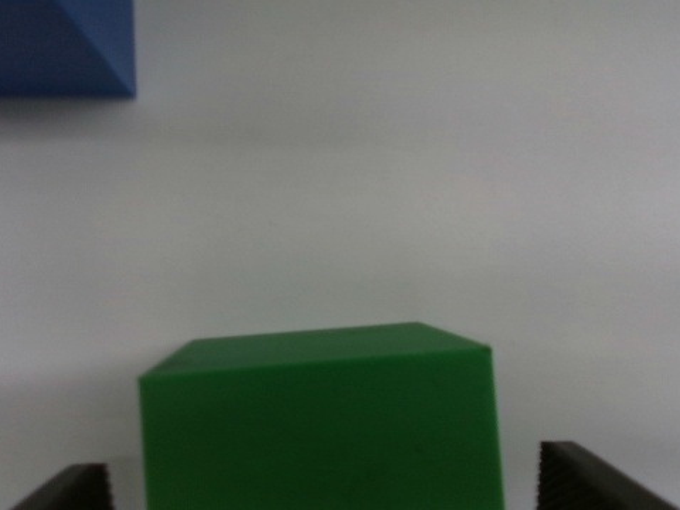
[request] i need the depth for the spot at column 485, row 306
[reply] 14.7 centimeters
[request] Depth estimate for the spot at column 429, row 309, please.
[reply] 14.6 centimeters
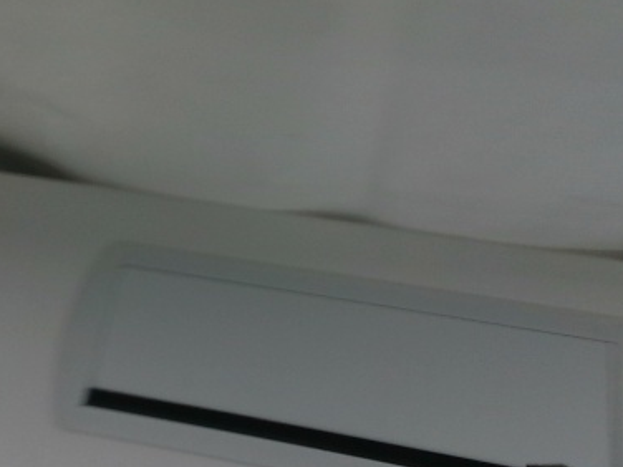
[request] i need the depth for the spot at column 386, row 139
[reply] 39.1 centimeters
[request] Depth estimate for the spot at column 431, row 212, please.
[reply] 47.0 centimeters
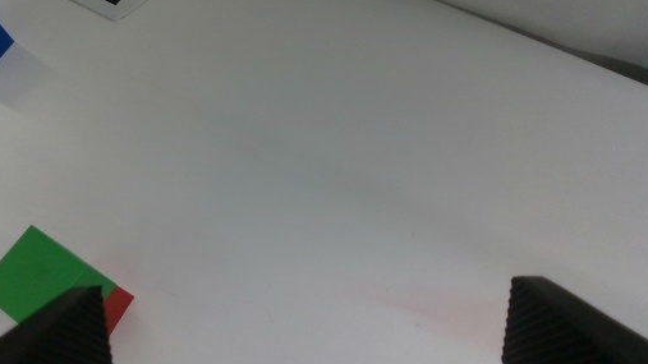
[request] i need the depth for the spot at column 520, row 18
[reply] 53.7 centimeters
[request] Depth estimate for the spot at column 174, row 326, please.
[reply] 42.6 centimeters
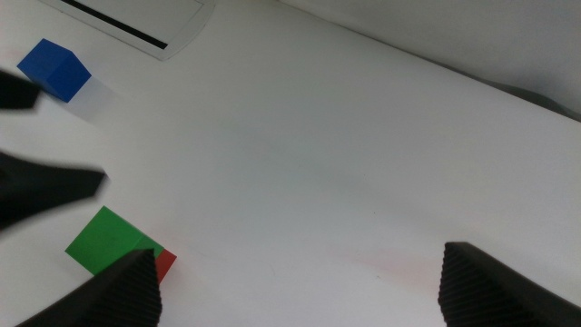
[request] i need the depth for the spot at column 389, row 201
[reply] 45.3 centimeters
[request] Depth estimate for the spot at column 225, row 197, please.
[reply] 46.5 centimeters
